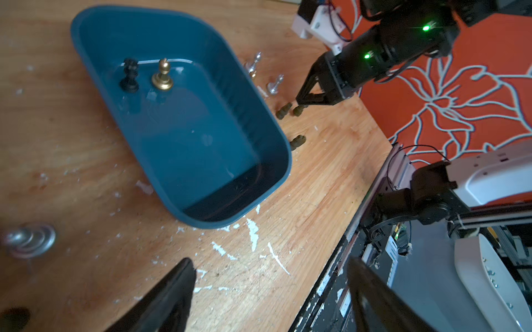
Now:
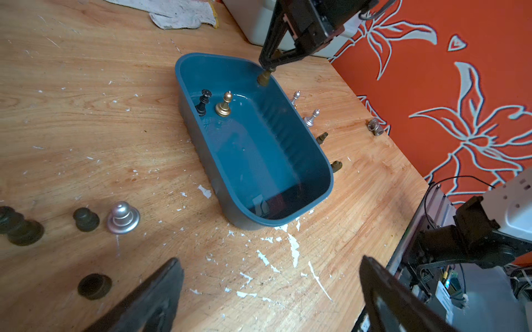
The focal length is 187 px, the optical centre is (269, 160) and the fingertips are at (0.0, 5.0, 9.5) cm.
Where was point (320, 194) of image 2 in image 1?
[277, 178]
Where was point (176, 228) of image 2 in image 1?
[110, 236]
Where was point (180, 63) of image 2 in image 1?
[79, 24]
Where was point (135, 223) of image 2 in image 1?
[50, 241]
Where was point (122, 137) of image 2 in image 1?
[16, 132]
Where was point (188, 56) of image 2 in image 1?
[91, 12]
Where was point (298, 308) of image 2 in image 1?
[255, 290]
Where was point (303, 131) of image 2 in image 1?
[260, 106]
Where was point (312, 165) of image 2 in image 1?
[271, 145]
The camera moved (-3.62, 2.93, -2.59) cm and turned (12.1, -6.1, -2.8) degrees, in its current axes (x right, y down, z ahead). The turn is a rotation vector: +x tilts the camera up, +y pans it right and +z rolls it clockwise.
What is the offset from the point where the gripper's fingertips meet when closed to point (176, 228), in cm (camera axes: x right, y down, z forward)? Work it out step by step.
In image 1: (110, 236)
Lens distortion: small
Without the rotation = (110, 236) rotated by (-12.1, 6.1, 2.8) degrees = (123, 270)
Disparity in x = 123 - 176 = -53 px
Pixels from centre = 123 - 269 = -146 px
Depth = (focal length * move right - pixels from centre * move ahead) / disparity = (187 * (-3.62) - (-146) * (-2.59)) / (-53) = (-676.94 - 378.14) / (-53) = -1055.08 / (-53) = 19.9 cm
Right of the camera: about -9.9 cm
Down from the camera: about 6.8 cm
Offset = (right, down, depth) - fingertips = (-9.9, 6.8, 19.9) - (0.0, 5.0, 9.5) = (-9.9, 1.8, 10.4) cm
If I closed now, would that point be between the fingertips? no
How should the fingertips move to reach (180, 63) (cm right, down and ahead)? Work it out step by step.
In image 1: (79, 24)
Lens distortion: small
Without the rotation = (79, 24) rotated by (-12.1, 6.1, 2.8) degrees = (138, 79)
Disparity in x = 138 - 180 = -42 px
Pixels from centre = 138 - 269 = -131 px
Depth = (focal length * move right - pixels from centre * move ahead) / disparity = (187 * (-3.62) - (-131) * (-2.59)) / (-42) = (-676.94 - 339.29) / (-42) = -1016.23 / (-42) = 24.2 cm
Right of the camera: about -11.6 cm
Down from the camera: about -11.9 cm
Offset = (right, down, depth) - fingertips = (-11.6, -11.9, 24.2) - (0.0, 5.0, 9.5) = (-11.6, -16.9, 14.7) cm
If I closed now, would that point be between the fingertips? no
